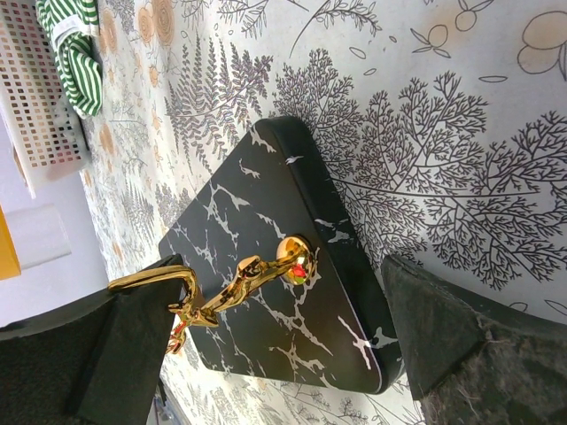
Is the surface at (268, 405) at less than 10 cm from the camera? Reply YES or NO.
NO

The surface at (545, 215): more than 16 cm from the lens or not? Reply YES or NO.
NO

which is deeper the surface at (464, 222) or the surface at (98, 152)
the surface at (98, 152)

Given 110 cm, is the surface at (23, 50) nearer the camera than that? Reply YES or NO.
YES

Determine the distance from the surface at (464, 222) to the surface at (545, 215). Give it in cm.
around 2.4 cm

